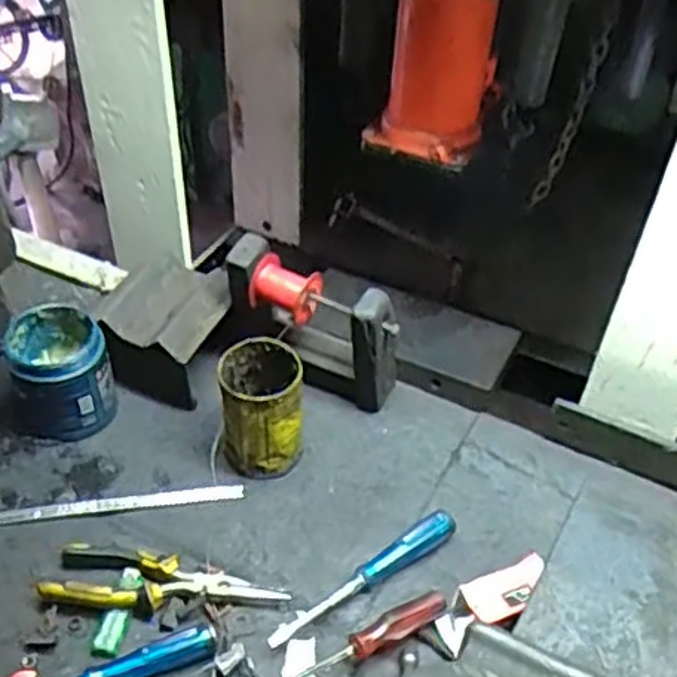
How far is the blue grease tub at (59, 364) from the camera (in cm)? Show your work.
Edges: (59, 303), (59, 441)
True span across the view ≈ 13.7 cm
Span in the image = 441 - 303 = 138 px
Focal length ≈ 850 px
Depth = focal length × true span / span in the image = 850 × 13.7 / 138 = 84.4 cm
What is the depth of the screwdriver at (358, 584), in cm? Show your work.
Edges: (275, 649), (452, 517)
True span across the view ≈ 19.4 cm
Span in the image = √((452 - 275)² + (649 - 517)²) = 221 px
Depth = focal length × true span / span in the image = 850 × 19.4 / 221 = 74.6 cm
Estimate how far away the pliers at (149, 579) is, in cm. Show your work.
Edges: (43, 581), (287, 605)
True span across the view ≈ 21.3 cm
Span in the image = √((287 - 43)² + (605 - 581)²) = 245 px
Depth = focal length × true span / span in the image = 850 × 21.3 / 245 = 73.9 cm
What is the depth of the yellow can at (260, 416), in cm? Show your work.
Edges: (260, 337), (259, 478)
True span across the view ≈ 13.5 cm
Span in the image = √((260 - 259)² + (478 - 337)²) = 141 px
Depth = focal length × true span / span in the image = 850 × 13.5 / 141 = 81.4 cm
